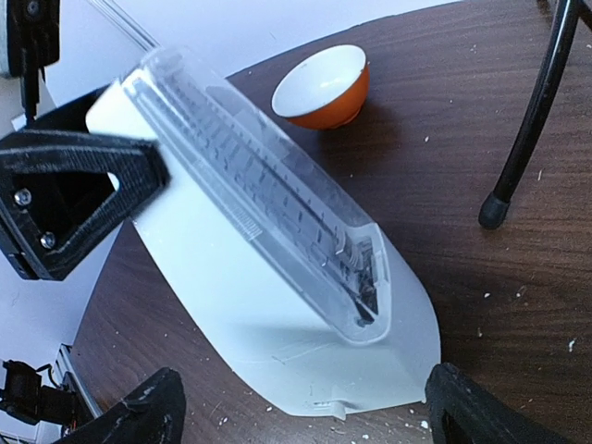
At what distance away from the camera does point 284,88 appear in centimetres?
35.1

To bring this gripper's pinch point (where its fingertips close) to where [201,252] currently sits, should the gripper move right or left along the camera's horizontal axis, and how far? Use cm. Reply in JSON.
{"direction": "left", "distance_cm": 3.7}

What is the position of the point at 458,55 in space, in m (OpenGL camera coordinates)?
(0.180, 0.188, -0.293)

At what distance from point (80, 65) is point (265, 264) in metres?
0.741

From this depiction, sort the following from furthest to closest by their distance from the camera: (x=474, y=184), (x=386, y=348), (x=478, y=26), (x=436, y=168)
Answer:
(x=478, y=26), (x=436, y=168), (x=474, y=184), (x=386, y=348)

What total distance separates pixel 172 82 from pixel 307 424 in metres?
0.225

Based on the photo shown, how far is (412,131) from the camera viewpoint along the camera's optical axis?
10.96 inches

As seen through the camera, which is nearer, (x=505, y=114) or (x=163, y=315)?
(x=505, y=114)

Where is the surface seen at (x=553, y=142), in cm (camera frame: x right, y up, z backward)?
(20.1, 6.1, -18.8)

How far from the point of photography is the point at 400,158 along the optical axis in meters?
0.270

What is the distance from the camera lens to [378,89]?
338 mm

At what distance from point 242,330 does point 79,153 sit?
92 mm

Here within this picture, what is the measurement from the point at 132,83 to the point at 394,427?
0.735ft

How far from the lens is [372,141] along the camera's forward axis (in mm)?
301

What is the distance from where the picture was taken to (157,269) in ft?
1.353

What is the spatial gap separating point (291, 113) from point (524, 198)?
24.4 centimetres

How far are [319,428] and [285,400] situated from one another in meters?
0.075

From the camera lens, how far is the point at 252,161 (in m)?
0.108

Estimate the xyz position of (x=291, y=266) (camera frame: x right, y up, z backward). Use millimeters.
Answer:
(-3, -16, -104)

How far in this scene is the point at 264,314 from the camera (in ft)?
0.373

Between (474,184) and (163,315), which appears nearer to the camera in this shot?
(474,184)

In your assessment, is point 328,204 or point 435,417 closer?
point 435,417

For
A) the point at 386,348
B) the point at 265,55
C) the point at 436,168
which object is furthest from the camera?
the point at 265,55

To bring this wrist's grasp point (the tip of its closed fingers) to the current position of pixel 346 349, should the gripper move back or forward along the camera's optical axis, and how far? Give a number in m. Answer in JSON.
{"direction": "forward", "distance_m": 0.023}

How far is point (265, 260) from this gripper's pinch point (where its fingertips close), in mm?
45

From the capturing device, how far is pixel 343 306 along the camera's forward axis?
0.370 feet

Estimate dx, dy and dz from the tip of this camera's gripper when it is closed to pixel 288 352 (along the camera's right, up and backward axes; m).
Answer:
(-0.007, 0.000, -0.030)
